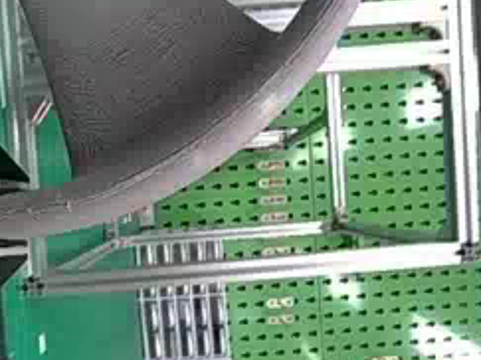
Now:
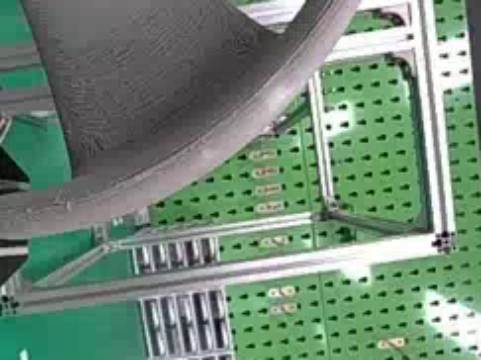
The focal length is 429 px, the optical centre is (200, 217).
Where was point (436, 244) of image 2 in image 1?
[459, 253]
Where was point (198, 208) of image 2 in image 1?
[204, 214]
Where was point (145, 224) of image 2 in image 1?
[150, 226]
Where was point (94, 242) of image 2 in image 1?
[105, 237]
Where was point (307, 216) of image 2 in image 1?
[316, 226]
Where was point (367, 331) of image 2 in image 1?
[362, 347]
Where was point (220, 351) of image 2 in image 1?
[217, 357]
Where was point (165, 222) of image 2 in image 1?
[169, 225]
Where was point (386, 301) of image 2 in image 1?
[383, 319]
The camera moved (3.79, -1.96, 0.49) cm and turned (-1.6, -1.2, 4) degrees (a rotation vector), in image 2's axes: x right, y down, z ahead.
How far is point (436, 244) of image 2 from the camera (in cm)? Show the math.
In image 1: (459, 253)
Lens distortion: small
With the camera's turn undone = (459, 253) rotated by (1.6, 1.2, -4) degrees = (473, 223)
Shift in x = 473 - 436 = 37 px
Pixels from centre = 473 - 200 = 273 px
Depth = (focal length * move right - pixels from centre * move ahead) / shift = (429 * 3.79 - 273 * 0.49) / 37 = (1625.91 - 133.77) / 37 = 1492.14 / 37 = 40.3 cm
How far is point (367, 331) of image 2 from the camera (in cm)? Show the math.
In image 1: (362, 347)
Lens distortion: small
With the camera's turn undone = (362, 347) rotated by (1.6, 1.2, -4) degrees = (379, 323)
Shift in x = 379 - 367 = 12 px
Pixels from centre = 379 - 200 = 179 px
Depth = (focal length * move right - pixels from centre * move ahead) / shift = (429 * 3.79 - 179 * 0.49) / 12 = (1625.91 - 87.71) / 12 = 1538.2 / 12 = 128.2 cm
